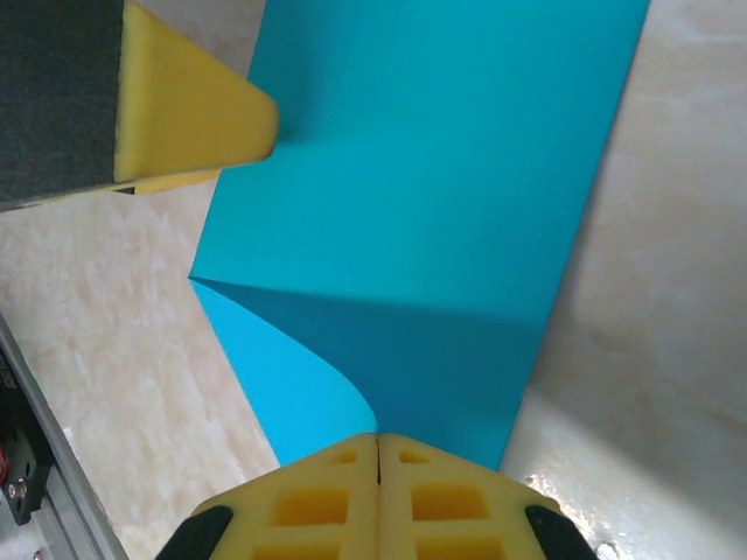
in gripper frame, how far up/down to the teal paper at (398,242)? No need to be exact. Move the gripper 32 mm up.
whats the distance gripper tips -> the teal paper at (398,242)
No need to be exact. I estimate 51 mm.
